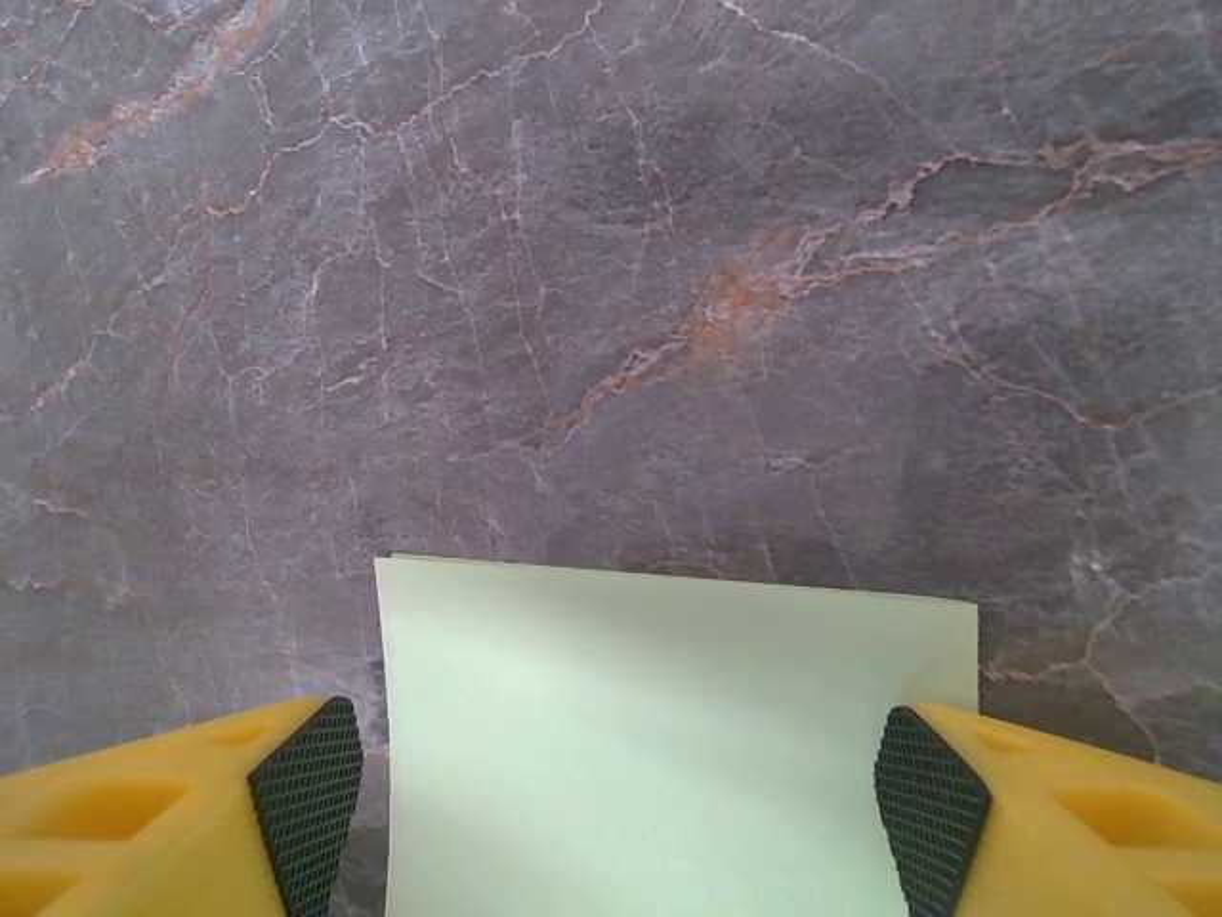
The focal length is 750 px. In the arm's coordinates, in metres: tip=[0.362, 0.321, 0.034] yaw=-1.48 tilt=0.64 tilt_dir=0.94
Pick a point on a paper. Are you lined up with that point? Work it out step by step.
Paper: pixel (621, 744)
Going straight down, the gripper lands at: (676, 691)
Offset right in the image ≈ -0.009 m
Offset up in the image ≈ -0.010 m
Image right, in the arm's axes = (cos(yaw), sin(yaw)) = (cos(-1.48), sin(-1.48)) = (0.091, -0.996)
Image up, in the arm's axes = (-sin(yaw), cos(yaw)) = (0.996, 0.091)
Move = offset right * image right + offset up * image up = -0.009 * (0.091, -0.996) + (-0.010) * (0.996, 0.091) = (-0.011, 0.008) m
Target = tip + move = (0.362, 0.321) + (-0.011, 0.008) = (0.351, 0.329) m
Length of the move = sqrt((-0.011)^2 + 0.008^2) = 0.014 m
Lined up (within 0.02 m)? 0.014 < 0.02, so yes
